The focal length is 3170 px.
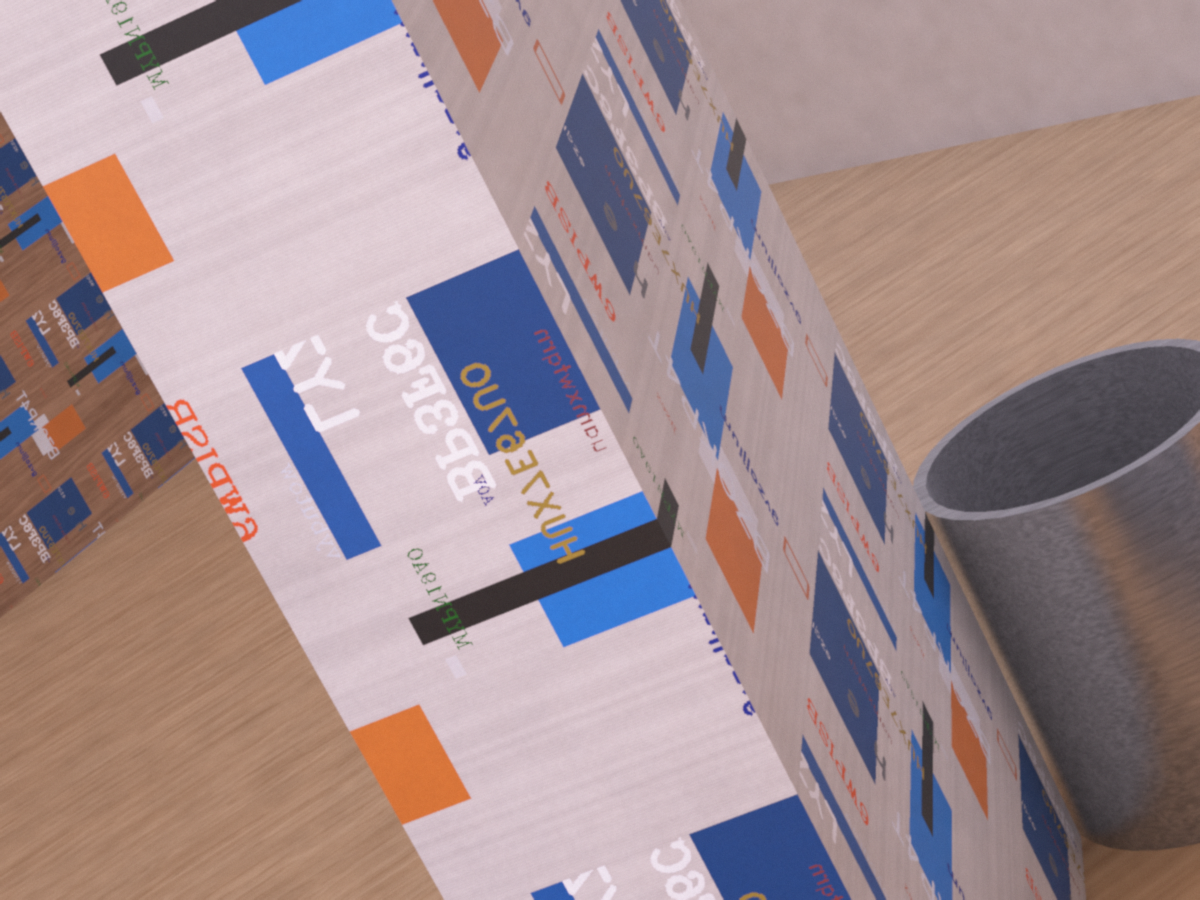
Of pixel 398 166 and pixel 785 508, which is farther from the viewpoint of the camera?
pixel 785 508

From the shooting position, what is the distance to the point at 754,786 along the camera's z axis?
1.506 ft

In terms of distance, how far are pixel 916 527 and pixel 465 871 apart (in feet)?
0.609

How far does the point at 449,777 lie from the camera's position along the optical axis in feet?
1.521

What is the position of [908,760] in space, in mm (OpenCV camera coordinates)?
(52, 53, 539)

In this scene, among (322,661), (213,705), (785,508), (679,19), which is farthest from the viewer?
(213,705)

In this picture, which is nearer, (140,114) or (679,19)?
(140,114)

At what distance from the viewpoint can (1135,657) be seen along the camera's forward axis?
0.633m

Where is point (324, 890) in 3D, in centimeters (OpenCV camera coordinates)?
(-25.4, 40.6, 292.5)

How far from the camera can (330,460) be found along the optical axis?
1.461 ft

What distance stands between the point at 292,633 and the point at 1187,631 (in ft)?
9.815

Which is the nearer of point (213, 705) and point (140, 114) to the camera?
point (140, 114)

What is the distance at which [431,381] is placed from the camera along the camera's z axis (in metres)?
0.439

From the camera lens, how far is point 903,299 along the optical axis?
11.945 feet

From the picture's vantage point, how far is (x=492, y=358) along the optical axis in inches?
17.19

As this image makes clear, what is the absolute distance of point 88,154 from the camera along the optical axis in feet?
1.413

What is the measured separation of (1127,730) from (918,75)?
345.8 cm

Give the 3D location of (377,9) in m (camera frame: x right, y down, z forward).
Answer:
(-0.029, -0.058, 0.419)

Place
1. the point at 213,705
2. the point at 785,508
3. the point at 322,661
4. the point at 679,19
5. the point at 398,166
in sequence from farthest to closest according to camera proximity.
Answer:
the point at 213,705, the point at 679,19, the point at 785,508, the point at 322,661, the point at 398,166

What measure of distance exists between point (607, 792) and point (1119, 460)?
257 mm

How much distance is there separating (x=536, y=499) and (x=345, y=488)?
2.7 cm

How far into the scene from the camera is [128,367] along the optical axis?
170.40 inches

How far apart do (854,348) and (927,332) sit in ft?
0.325
